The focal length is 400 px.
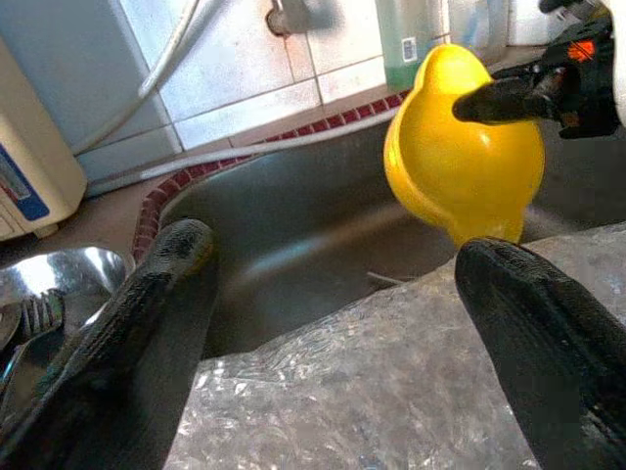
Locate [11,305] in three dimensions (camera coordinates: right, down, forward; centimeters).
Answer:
(-18.8, 4.4, 24.3)

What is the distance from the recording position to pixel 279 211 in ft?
1.520

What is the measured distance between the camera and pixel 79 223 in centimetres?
36.7

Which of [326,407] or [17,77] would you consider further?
[17,77]

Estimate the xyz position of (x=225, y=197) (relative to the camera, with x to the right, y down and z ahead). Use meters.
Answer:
(-0.099, -0.040, 0.433)

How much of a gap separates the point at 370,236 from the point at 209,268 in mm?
417

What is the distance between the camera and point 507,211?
0.265 m

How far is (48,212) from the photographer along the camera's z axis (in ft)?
1.057

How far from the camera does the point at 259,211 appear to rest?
456mm

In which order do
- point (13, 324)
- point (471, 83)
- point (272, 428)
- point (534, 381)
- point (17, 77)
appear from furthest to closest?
point (17, 77) > point (471, 83) > point (13, 324) > point (272, 428) > point (534, 381)

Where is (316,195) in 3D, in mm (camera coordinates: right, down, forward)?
(1, -46, 470)

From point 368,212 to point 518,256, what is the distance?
16.53 inches

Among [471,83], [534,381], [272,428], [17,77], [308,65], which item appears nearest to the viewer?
[534,381]

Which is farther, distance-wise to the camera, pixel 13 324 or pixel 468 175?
pixel 468 175

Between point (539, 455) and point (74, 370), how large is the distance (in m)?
0.080

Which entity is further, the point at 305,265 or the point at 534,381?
the point at 305,265

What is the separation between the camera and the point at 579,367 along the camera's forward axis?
0.198ft

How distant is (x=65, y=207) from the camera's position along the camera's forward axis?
1.079 feet

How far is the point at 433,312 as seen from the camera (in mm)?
134

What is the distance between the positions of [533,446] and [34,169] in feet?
1.193

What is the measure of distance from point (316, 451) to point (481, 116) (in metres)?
0.231

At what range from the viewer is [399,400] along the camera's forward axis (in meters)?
0.113

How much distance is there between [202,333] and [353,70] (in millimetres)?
496
